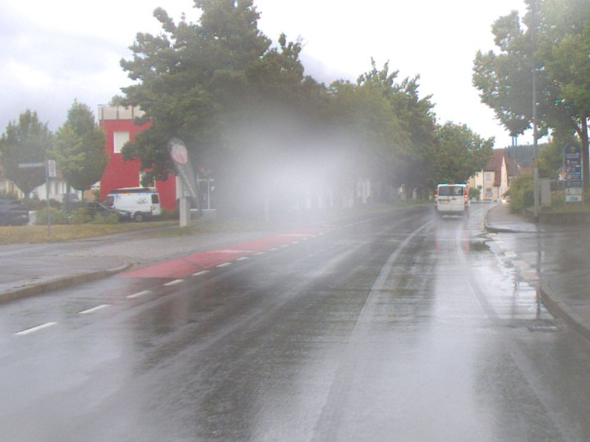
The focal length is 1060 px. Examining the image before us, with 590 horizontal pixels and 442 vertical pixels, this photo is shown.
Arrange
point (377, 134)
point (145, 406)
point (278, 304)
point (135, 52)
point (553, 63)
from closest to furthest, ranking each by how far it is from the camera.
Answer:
point (145, 406) < point (553, 63) < point (278, 304) < point (135, 52) < point (377, 134)

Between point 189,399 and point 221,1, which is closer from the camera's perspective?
point 189,399

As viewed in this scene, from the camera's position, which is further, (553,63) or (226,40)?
(226,40)

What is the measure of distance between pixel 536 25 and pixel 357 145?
15434 mm

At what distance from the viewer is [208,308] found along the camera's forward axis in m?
41.5

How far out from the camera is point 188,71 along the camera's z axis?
140ft

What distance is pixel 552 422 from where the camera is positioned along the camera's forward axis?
282 inches

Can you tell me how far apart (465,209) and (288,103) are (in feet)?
56.1

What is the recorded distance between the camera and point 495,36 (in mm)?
42917

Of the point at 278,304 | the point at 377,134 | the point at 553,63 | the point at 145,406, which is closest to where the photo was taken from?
the point at 145,406

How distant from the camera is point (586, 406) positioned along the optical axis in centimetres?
758

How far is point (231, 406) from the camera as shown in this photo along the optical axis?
7.82 meters

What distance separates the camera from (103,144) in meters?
70.6

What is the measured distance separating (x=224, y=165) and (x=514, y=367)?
34.2m

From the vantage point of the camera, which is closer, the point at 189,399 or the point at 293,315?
the point at 189,399

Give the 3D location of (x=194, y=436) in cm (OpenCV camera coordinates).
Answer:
(-63, 130, 689)

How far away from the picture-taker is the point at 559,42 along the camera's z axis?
126 feet

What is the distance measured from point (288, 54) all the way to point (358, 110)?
368 inches

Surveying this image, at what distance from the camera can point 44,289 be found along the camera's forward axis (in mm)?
16875

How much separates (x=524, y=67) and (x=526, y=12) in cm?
430

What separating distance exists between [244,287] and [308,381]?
3343 centimetres

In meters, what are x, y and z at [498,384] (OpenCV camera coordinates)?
(1.64, 1.26, 8.44)

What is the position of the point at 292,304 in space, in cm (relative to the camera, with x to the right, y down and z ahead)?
(-7, 311, 4170)
